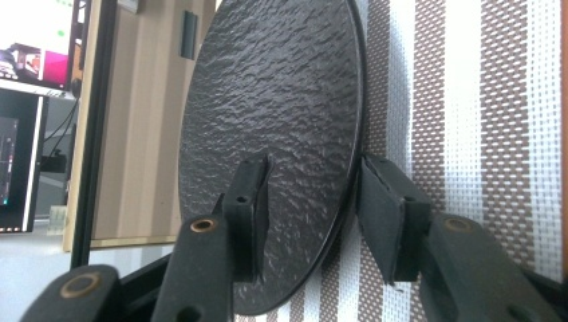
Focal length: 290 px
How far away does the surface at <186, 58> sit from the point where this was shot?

It's roughly 129.5 centimetres from the lens.

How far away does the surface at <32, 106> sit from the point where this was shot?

It's roughly 126.5 centimetres from the lens.

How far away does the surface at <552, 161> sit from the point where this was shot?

It's roughly 7.4 centimetres from the lens.

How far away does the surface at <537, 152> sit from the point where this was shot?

It's roughly 7.6 centimetres from the lens.

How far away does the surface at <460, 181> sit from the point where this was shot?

It's roughly 9.1 centimetres from the lens.

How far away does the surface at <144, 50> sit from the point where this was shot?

It's roughly 119.1 centimetres from the lens.

